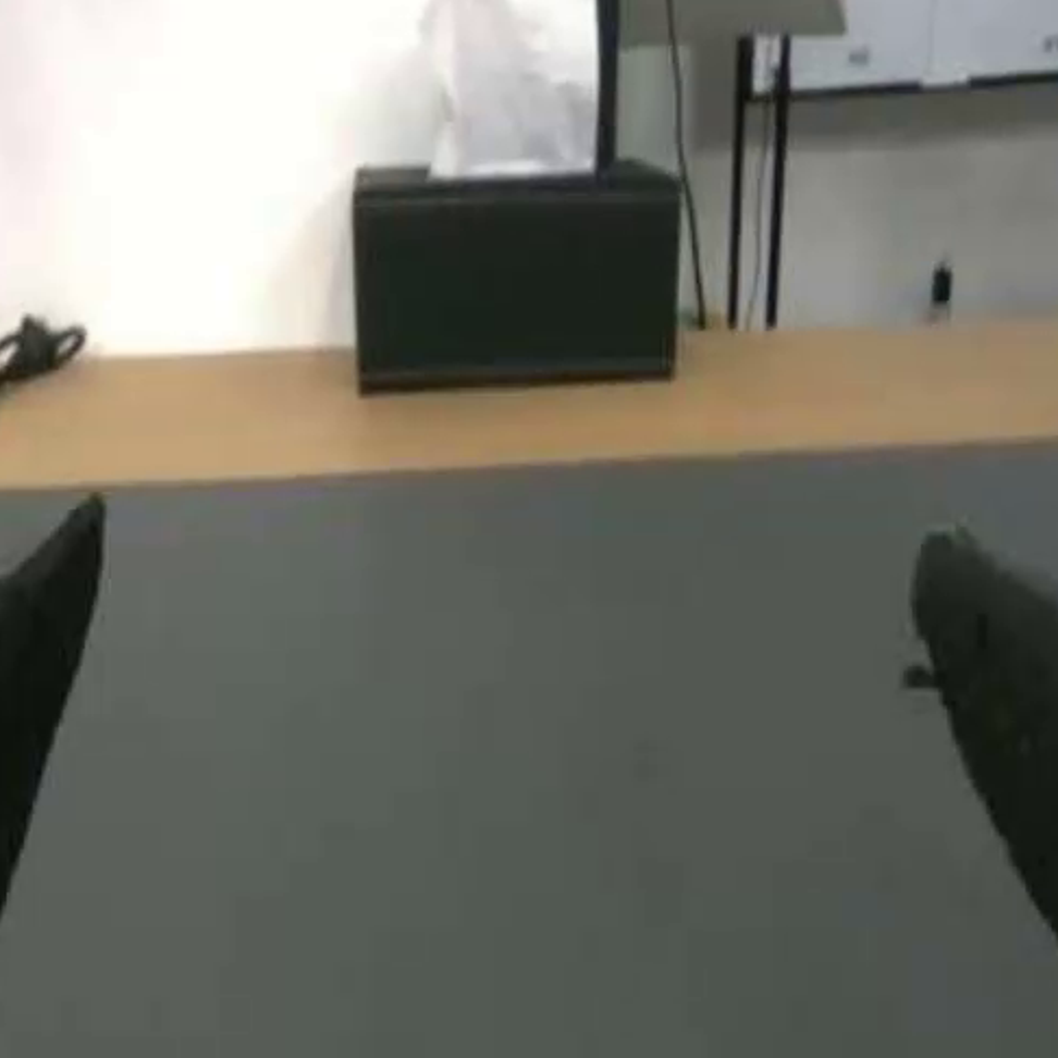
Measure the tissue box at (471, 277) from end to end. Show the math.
Physical size ≈ 20.0 cm
Edges: (356, 280), (676, 274)
Size in pixels = √((676 − 356)² + (280 − 274)²) = 320 px
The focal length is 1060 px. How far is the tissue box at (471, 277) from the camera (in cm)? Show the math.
Distance from the camera = focal length × physical size ÷ size in pixels = 1060 × 20.0 ÷ 320 = 66.2 cm
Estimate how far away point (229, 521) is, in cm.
51.2
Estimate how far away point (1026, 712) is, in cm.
10.5
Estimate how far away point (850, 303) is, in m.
2.995
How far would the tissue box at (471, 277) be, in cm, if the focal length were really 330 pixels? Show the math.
Distance from the camera = focal length × physical size ÷ size in pixels = 330 × 20.0 ÷ 320 = 20.6 cm
